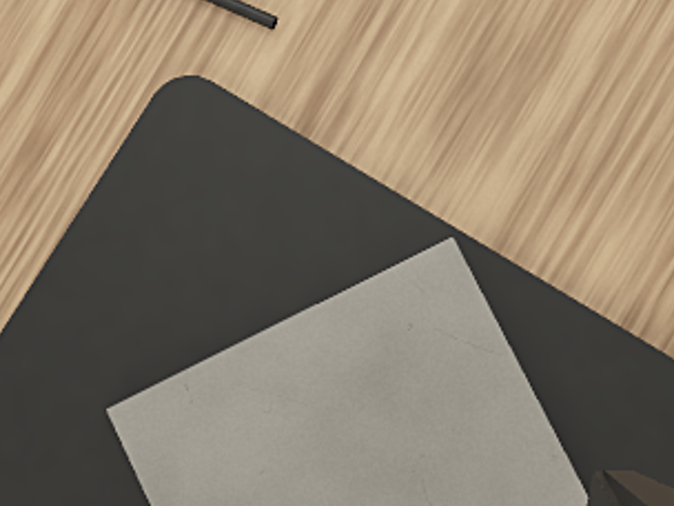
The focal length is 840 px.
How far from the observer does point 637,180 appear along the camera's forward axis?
20.9 centimetres

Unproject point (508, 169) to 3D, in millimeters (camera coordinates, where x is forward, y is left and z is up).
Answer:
(211, -41, 19)

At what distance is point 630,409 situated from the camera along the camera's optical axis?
0.643 ft

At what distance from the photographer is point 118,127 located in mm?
216

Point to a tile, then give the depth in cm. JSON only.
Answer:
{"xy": [364, 502], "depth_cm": 18.8}

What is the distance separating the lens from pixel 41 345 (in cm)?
20.3

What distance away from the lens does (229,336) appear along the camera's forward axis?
0.202m

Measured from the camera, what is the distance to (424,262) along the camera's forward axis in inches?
7.83

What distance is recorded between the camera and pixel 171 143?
212mm

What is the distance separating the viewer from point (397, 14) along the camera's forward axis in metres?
0.219

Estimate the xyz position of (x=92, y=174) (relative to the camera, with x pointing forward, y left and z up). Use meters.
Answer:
(0.214, 0.062, 0.019)
